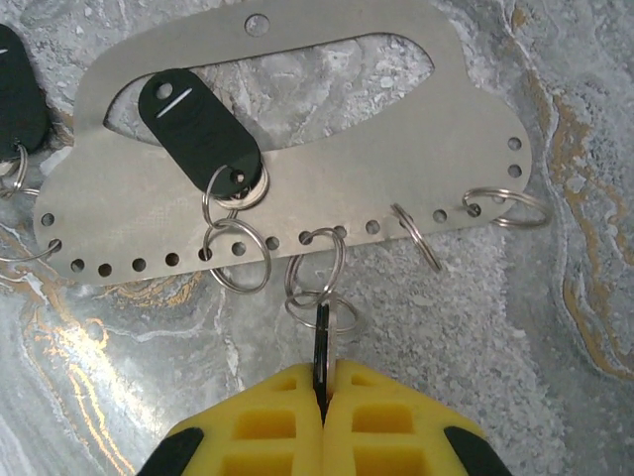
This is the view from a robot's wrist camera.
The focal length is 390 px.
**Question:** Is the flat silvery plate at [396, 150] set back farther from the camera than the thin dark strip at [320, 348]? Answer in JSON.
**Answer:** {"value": true}

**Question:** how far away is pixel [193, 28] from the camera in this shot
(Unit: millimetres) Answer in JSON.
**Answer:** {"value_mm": 125}

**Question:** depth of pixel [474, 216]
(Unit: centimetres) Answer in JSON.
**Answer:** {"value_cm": 11.6}

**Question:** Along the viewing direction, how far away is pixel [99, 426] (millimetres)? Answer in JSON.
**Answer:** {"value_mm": 115}

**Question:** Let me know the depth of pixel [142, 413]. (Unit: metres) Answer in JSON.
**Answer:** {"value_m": 0.114}

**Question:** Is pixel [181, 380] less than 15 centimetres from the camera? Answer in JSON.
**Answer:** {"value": true}

